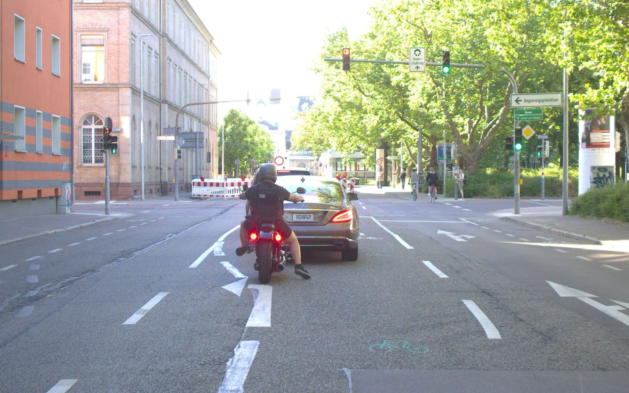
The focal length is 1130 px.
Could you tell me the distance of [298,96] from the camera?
62291 mm

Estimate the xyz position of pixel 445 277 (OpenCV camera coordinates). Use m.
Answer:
(1.91, 1.17, 16.45)

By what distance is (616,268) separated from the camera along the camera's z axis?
61.0 ft

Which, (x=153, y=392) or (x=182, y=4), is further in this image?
(x=182, y=4)

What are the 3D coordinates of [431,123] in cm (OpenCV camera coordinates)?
(825, -511, 7928)

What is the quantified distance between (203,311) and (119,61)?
47.9m

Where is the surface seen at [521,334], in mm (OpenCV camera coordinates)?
(1978, 1310, 10768)

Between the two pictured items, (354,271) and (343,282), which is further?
(354,271)

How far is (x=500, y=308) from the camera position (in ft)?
41.9

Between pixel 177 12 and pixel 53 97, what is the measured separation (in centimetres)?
3485

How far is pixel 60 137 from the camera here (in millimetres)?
38515

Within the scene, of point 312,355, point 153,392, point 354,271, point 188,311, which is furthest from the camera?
point 354,271

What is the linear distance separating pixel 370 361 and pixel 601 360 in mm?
1940

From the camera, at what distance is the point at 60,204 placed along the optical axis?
3912 cm

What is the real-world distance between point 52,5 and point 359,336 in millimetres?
29203

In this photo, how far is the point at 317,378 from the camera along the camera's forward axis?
8.32 meters

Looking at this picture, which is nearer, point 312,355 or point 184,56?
point 312,355

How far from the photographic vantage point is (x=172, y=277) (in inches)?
645

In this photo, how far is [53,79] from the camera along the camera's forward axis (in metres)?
37.2

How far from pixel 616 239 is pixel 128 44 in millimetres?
38049

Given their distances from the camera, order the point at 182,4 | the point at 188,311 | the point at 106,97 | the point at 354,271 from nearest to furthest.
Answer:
the point at 188,311, the point at 354,271, the point at 106,97, the point at 182,4

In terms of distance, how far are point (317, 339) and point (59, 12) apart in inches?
1188

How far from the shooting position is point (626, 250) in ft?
76.2
